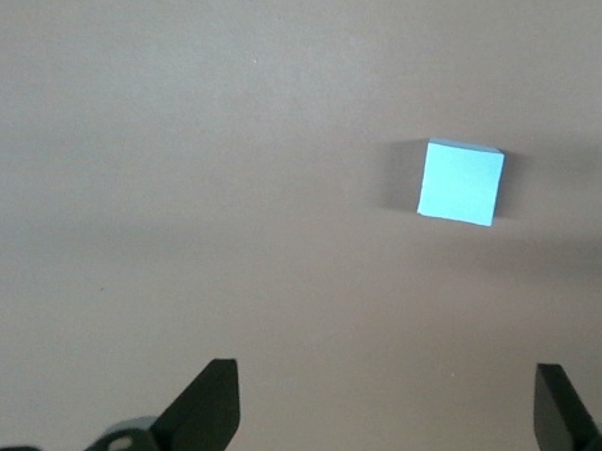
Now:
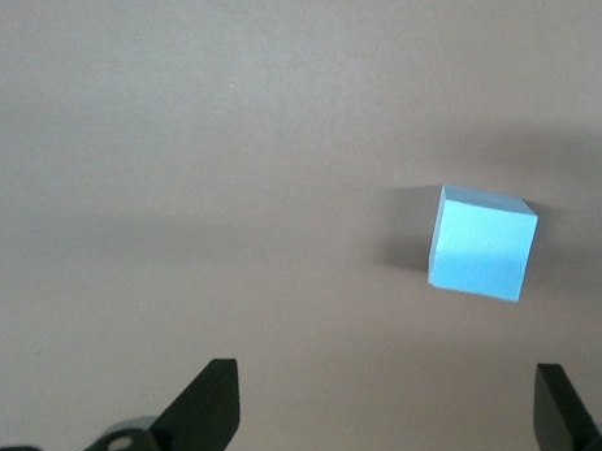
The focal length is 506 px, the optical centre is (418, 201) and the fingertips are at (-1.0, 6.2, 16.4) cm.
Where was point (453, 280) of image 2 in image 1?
[437, 209]
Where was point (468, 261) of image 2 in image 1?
[449, 193]
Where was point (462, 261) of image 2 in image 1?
[444, 193]
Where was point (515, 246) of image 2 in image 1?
[487, 179]
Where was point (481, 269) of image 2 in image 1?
[460, 199]
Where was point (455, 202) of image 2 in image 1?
[437, 145]
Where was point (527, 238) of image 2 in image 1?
[496, 172]
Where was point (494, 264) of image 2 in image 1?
[470, 194]
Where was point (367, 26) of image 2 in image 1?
[365, 8]
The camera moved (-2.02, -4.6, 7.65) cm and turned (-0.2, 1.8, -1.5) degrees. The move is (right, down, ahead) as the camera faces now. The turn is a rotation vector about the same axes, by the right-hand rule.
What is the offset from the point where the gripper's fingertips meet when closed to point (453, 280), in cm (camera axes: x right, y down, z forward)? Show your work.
Match in image 1: (437, 209)
Lens distortion: small
Without the rotation = (437, 209) rotated by (0.2, -1.8, 1.5) degrees = (421, 208)
Disparity in y = 208 - 280 = -72 px
Pixels from centre = 208 - 201 = 7 px
Depth = (focal length × move down - pixels from centre × move ahead) / disparity = (506 × (-4.6) - 7 × 7.65) / (-72) = (-2327.6 - 53.55) / (-72) = -2381.15 / (-72) = 33.1 cm
Right of the camera = (x - centre x) × depth / focal length = (453 - 418) × 33.1 / 506 = 2.3 cm
Down from the camera = (y - centre y) × depth / focal length = (280 - 201) × 33.1 / 506 = 5.2 cm
Offset = (right, down, depth) - fingertips = (2.3, 5.2, 33.1) - (-1.0, 6.2, 16.4) = (3.3, -1.0, 16.7) cm
Between the fingers? no
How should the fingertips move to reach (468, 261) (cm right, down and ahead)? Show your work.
Match in image 1: (449, 193)
Lens distortion: small
Without the rotation = (449, 193) rotated by (0.2, -1.8, 1.5) degrees = (433, 192)
Disparity in y = 192 - 261 = -69 px
Pixels from centre = 192 - 201 = -9 px
Depth = (focal length × move down - pixels from centre × move ahead) / disparity = (506 × (-4.6) - (-9) × 7.65) / (-69) = (-2327.6 - (-68.85)) / (-69) = -2258.75 / (-69) = 32.7 cm
Right of the camera = (x - centre x) × depth / focal length = (468 - 418) × 32.7 / 506 = 3.2 cm
Down from the camera = (y - centre y) × depth / focal length = (261 - 201) × 32.7 / 506 = 3.9 cm
Offset = (right, down, depth) - fingertips = (3.2, 3.9, 32.7) - (-1.0, 6.2, 16.4) = (4.2, -2.3, 16.3) cm
Between the fingers? no
